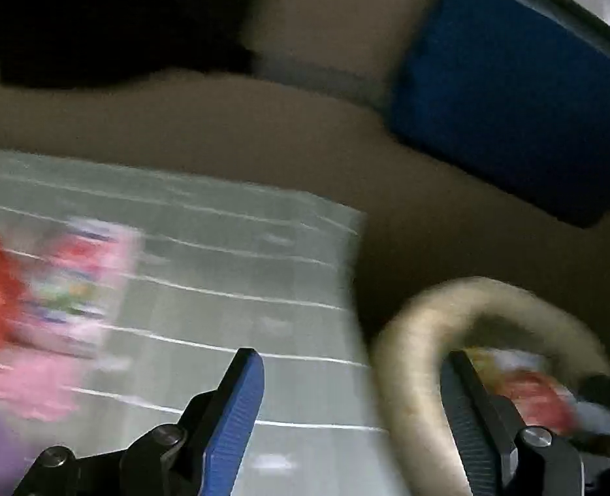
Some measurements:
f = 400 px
Operator: i need the depth for point (x=173, y=322)
Give it in cm.
Robot: Somewhere near 25.0 cm.
Operator: How far would I have to move to get from the bench seen at (x=283, y=463) to point (x=182, y=69) in a straight line? Give it in cm.
Robot: Best guess: 33.5 cm.
Operator: Compute the depth of the bench seen at (x=283, y=463) in camera coordinates. Give it in cm.
Robot: The bench seen at (x=283, y=463) sits about 19.1 cm away.
Operator: Estimate how far from the lens point (x=182, y=69) is. Give it in cm.
Robot: It's about 34.2 cm away.
